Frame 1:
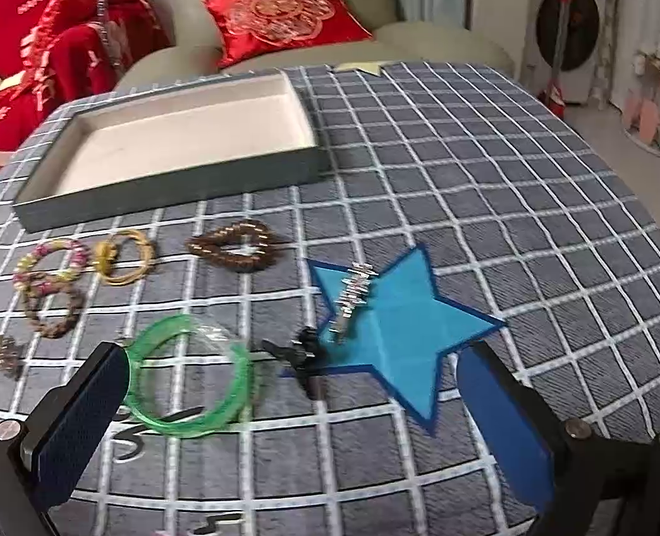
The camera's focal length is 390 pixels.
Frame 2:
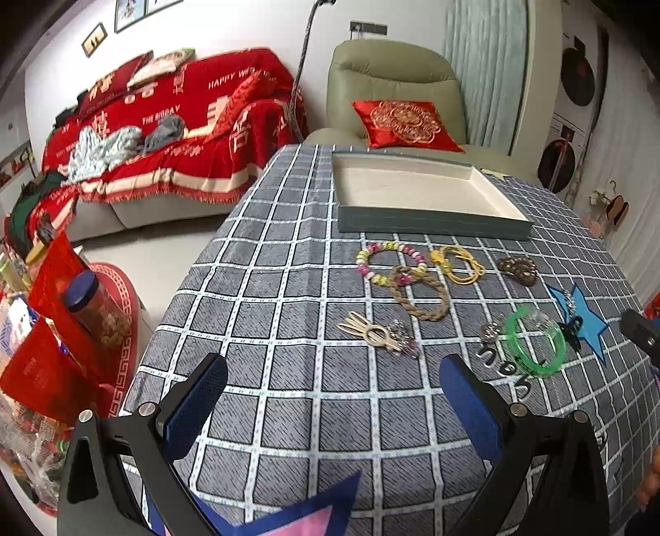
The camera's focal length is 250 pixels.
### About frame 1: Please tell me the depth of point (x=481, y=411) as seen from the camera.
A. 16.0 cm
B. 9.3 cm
B. 9.3 cm

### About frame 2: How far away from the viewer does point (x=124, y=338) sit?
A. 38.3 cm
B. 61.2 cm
A. 38.3 cm

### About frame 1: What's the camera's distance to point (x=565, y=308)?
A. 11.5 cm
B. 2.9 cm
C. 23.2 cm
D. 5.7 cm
C. 23.2 cm

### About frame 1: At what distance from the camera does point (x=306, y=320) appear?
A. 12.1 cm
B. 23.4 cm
B. 23.4 cm

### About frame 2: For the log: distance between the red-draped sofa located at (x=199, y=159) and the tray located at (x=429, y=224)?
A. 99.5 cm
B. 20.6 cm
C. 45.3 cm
A. 99.5 cm

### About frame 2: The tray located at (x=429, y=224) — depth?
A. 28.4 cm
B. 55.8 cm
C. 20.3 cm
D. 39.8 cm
A. 28.4 cm

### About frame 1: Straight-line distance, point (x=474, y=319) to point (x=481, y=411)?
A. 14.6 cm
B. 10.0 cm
A. 14.6 cm

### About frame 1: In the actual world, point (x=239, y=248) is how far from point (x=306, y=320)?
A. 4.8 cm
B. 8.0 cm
B. 8.0 cm

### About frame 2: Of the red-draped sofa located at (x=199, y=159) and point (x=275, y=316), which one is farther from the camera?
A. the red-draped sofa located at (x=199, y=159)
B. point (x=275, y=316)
A. the red-draped sofa located at (x=199, y=159)

